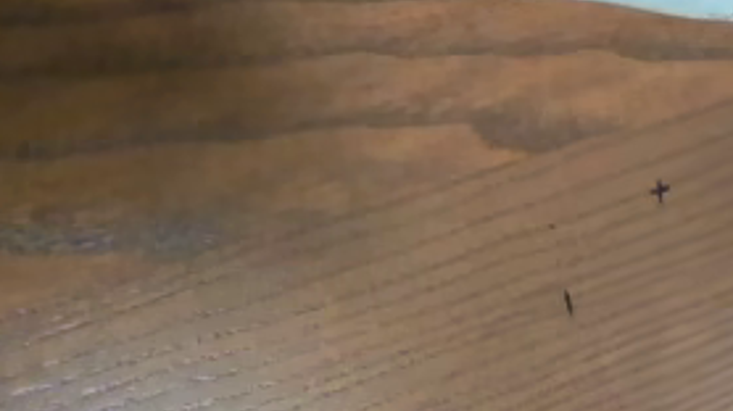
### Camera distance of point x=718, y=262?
22.7cm

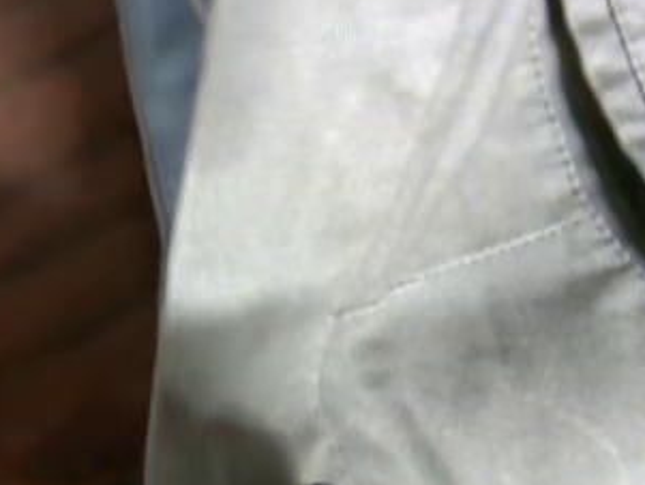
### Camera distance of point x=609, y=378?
14.0cm

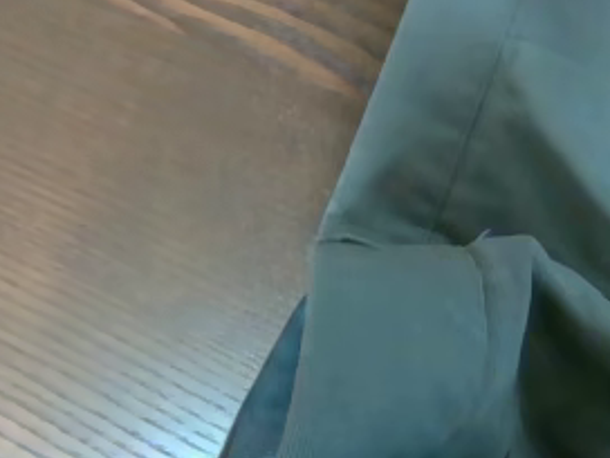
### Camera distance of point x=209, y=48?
28.5cm

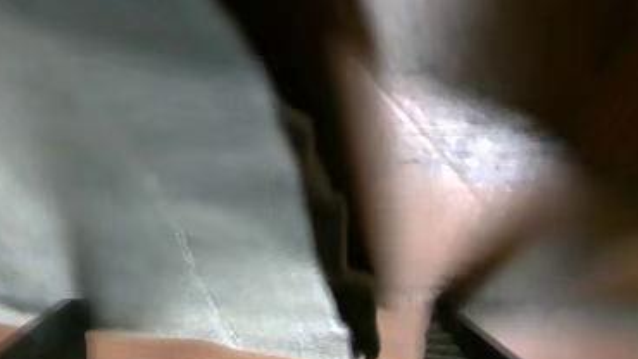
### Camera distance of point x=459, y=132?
6.9cm

